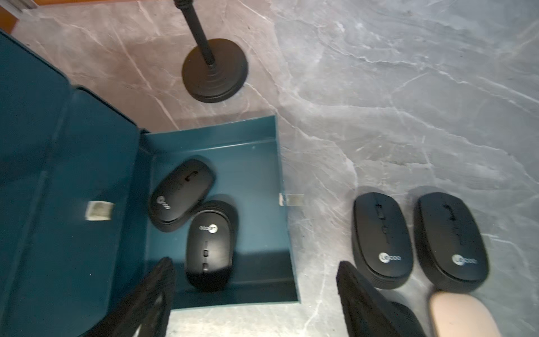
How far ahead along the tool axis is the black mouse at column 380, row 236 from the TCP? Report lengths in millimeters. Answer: about 93mm
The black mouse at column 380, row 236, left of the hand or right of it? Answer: right
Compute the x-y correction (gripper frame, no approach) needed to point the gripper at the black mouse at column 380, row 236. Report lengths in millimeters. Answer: right 129mm and down 72mm
